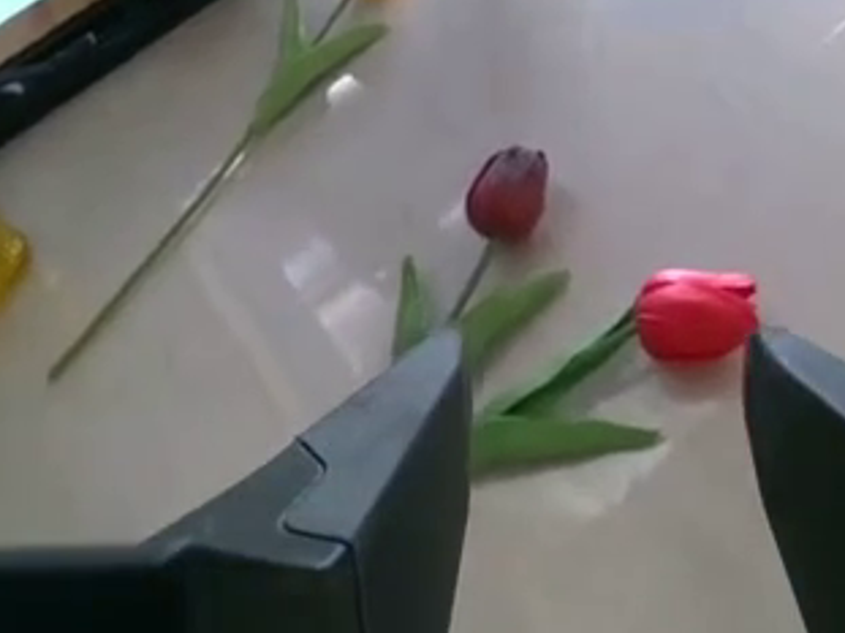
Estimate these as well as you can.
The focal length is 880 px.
width of the red tulip at <694, 305> in centimeters? A rough figure will do. Digits only.
4
What depth does the camera see the red tulip at <694, 305> at in centimeters? A rough figure will do. Digits only.
32
Looking at the picture, what's the actual width of the dark maroon tulip at <506, 196> in centimeters? A rough figure will do. Digits only.
3
please estimate depth for the long leaf at <512, 305>
I need it in centimeters. A rough figure will do. Digits only.
38
